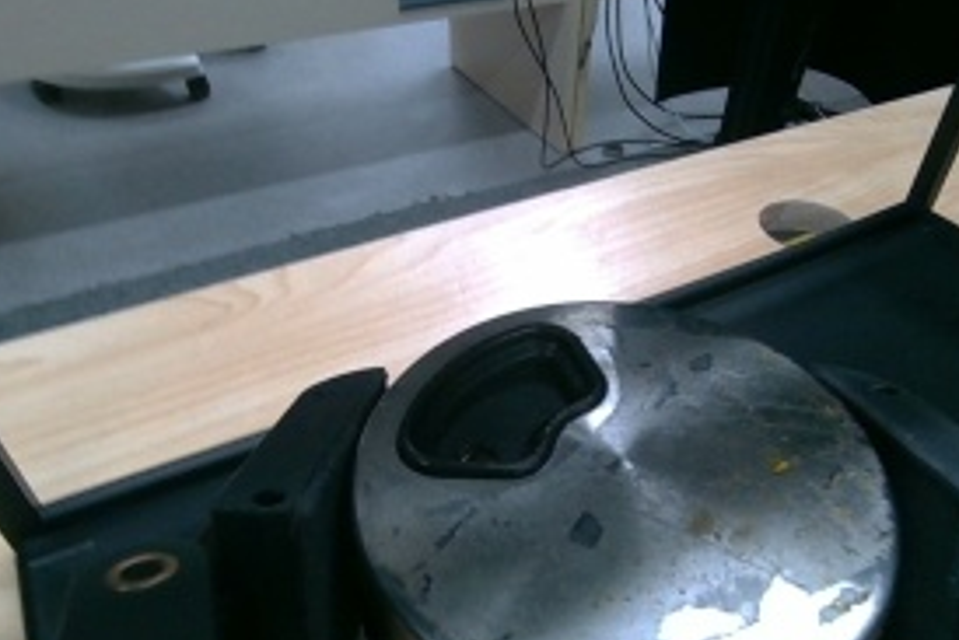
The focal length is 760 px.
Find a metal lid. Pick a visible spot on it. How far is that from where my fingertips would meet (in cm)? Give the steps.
Where the fingertips would meet: pixel (582, 429), depth ≈ 11.4 cm
Metal lid: pixel (628, 543), depth ≈ 7.3 cm
Ahead = object depth − fingertip depth = 7.3 − 11.4 = -4.1 cm
Right of the fingertips ≈ 0.1 cm
Down from the fingertips ≈ 0.8 cm
Distance = √(ahead² + right² + down²) = √((-4.1)² + 0.1² + 0.8²) = 4.2 cm
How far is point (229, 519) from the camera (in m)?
0.07
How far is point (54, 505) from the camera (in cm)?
23.0
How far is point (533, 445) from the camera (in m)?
0.08
